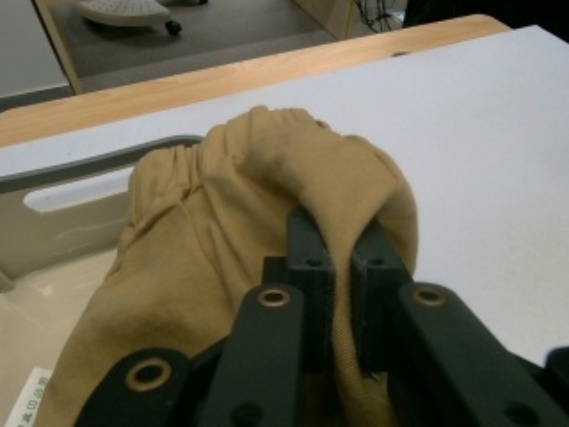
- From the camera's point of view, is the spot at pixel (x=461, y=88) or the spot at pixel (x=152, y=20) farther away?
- the spot at pixel (x=152, y=20)
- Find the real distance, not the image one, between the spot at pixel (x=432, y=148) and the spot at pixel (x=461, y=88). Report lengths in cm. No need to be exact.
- 14cm
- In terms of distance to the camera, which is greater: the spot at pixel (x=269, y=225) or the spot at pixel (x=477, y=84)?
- the spot at pixel (x=477, y=84)
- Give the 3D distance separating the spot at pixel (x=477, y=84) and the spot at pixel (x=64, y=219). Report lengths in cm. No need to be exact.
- 51cm
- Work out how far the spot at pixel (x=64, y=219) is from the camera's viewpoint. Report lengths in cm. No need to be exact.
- 28cm
